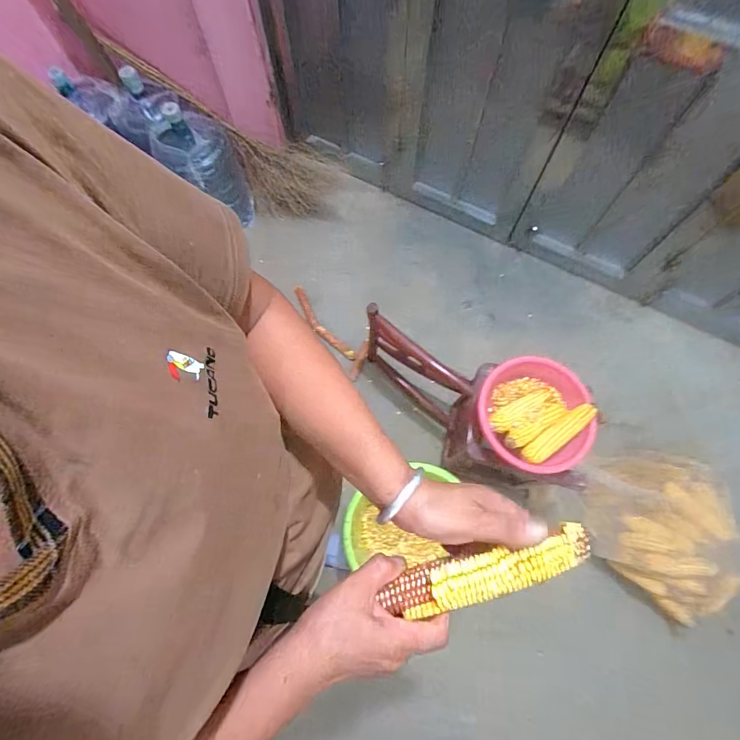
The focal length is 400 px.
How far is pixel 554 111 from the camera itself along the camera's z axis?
55.64 inches

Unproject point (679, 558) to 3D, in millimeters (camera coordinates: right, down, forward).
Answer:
(835, 508, 1073)

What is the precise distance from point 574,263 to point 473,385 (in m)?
0.897

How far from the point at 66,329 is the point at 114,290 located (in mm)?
32

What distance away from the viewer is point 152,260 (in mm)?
214

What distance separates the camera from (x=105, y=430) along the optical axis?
6.77 inches

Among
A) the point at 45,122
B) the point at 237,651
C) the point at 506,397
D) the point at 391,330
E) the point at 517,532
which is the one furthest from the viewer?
the point at 391,330

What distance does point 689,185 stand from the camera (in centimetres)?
128.3

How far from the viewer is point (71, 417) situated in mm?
161

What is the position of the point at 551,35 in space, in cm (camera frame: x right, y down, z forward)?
(53.3, -98.3, 116.8)

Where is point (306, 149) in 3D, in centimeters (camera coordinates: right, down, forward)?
(-23.2, -80.1, 144.6)

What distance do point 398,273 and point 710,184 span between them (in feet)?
3.371

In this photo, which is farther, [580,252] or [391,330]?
[580,252]

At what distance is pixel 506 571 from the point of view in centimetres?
32.6

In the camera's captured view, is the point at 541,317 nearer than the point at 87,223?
No

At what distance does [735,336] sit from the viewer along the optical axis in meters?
1.437

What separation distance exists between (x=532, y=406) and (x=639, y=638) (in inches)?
39.35

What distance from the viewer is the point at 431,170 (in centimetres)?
162.6

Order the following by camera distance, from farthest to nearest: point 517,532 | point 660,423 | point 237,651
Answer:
point 660,423 → point 517,532 → point 237,651

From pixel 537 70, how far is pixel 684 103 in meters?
0.447

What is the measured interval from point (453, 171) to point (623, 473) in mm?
1267

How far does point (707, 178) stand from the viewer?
1.237 m

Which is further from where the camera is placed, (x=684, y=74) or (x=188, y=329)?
(x=684, y=74)
